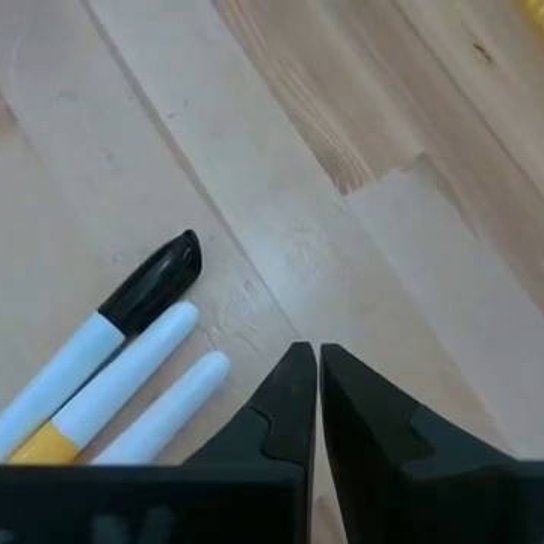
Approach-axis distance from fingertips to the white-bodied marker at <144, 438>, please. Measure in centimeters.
1.6
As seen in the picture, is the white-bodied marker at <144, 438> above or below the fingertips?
below
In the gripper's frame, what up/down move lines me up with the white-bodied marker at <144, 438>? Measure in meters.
down: 0.036
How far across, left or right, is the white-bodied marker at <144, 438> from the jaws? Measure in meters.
left: 0.045
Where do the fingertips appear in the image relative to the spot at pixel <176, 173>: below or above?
below
